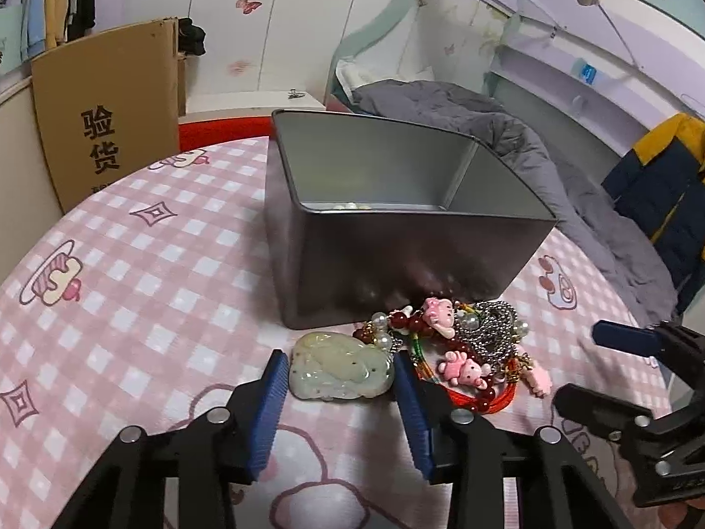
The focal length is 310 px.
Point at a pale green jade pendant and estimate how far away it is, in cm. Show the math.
Pixel: (339, 371)
Edge pixels: (341, 399), (342, 333)
Apparent size = √((342 − 341)² + (399 − 333)²) = 66 px
True size ≈ 2.8 cm
Depth = focal length × true size ÷ apparent size = 310 × 2.8 ÷ 66 = 13.2 cm
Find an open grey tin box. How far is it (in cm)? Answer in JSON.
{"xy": [404, 274], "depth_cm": 12.9}
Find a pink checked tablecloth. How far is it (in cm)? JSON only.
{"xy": [141, 294], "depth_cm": 13.2}
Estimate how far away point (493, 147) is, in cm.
97.9
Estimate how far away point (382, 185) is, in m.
0.204
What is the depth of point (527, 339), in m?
0.165
